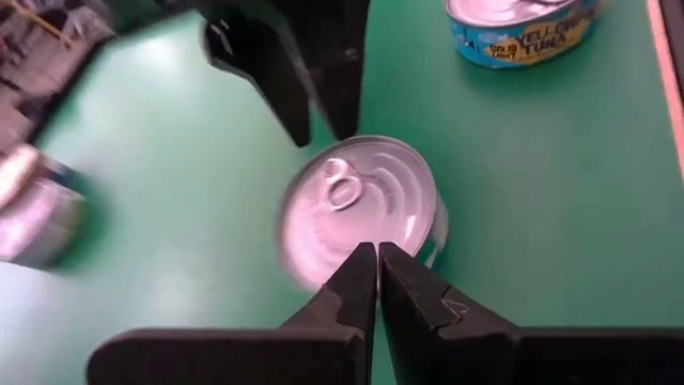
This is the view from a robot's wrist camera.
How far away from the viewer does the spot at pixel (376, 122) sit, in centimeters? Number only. 23
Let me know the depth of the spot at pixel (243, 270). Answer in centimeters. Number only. 22
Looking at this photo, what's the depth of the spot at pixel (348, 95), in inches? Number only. 6
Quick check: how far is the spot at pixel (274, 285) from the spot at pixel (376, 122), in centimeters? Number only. 12
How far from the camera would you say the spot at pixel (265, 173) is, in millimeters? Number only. 256
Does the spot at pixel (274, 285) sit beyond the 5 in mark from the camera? yes
